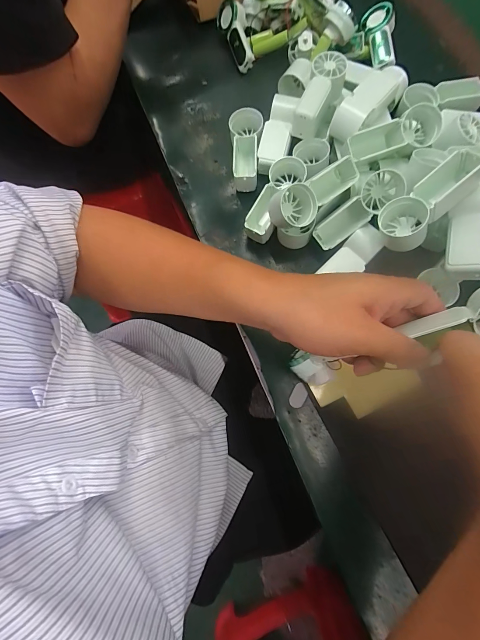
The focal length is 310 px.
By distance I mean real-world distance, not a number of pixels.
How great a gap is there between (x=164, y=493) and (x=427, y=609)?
0.660 ft

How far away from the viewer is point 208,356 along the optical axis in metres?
0.471

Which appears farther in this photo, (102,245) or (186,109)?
(186,109)

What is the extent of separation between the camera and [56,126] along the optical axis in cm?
39.7

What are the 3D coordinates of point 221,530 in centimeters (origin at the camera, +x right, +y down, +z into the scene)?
(-2.5, 28.0, 41.2)

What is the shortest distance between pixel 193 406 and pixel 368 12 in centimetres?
55.0

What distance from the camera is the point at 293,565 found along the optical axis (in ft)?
2.902

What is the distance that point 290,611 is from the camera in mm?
805

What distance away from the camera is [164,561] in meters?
0.255

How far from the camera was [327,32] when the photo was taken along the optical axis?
37.6 centimetres

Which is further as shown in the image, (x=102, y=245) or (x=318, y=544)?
(x=318, y=544)

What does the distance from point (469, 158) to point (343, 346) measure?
0.215m

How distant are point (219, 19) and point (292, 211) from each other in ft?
1.052

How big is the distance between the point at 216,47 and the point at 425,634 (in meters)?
0.628

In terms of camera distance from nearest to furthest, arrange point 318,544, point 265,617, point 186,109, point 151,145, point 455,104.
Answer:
point 455,104 → point 186,109 → point 151,145 → point 265,617 → point 318,544

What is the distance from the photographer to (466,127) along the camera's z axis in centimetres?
31.2

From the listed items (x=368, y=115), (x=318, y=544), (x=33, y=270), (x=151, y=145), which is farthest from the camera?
(x=318, y=544)

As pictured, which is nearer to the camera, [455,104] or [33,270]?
[33,270]

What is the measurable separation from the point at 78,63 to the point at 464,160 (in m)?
0.401

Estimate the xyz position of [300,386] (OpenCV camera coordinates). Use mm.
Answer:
(61, 67, 315)

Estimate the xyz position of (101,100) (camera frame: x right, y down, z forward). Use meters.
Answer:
(-0.172, -0.272, 0.386)

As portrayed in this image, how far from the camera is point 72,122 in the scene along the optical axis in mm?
394

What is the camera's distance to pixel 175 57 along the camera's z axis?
44.8cm
